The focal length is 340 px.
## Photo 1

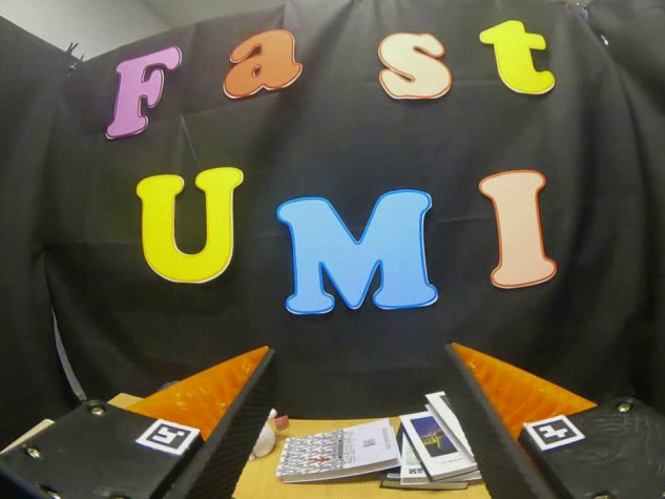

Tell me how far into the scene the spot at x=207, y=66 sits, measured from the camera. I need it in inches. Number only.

35.2

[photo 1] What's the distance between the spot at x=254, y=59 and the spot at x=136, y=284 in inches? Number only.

33.8

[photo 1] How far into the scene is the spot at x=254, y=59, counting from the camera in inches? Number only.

34.6

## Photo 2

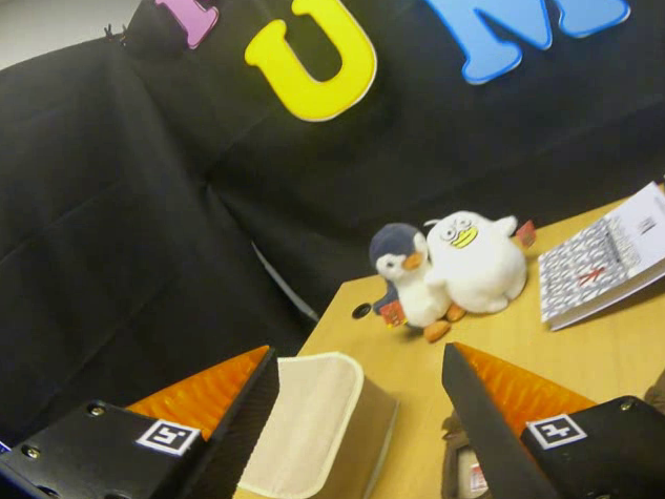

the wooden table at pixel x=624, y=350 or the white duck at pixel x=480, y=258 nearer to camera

wooden table

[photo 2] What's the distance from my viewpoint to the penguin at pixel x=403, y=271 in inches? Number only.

22.1

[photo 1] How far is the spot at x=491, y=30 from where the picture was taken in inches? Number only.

31.4

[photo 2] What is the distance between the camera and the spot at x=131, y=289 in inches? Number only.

37.5

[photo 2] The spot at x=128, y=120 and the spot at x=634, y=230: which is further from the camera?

spot at x=128, y=120

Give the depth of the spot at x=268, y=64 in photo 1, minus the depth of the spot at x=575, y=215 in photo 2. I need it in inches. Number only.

9.4

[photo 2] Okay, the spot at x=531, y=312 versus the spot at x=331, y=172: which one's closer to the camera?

spot at x=531, y=312

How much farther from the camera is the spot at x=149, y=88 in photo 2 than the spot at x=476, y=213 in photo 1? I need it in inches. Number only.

8.8

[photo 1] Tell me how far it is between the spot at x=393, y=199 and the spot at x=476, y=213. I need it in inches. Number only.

8.6

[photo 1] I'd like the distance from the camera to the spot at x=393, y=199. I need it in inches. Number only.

32.8

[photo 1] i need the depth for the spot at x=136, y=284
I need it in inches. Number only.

36.4

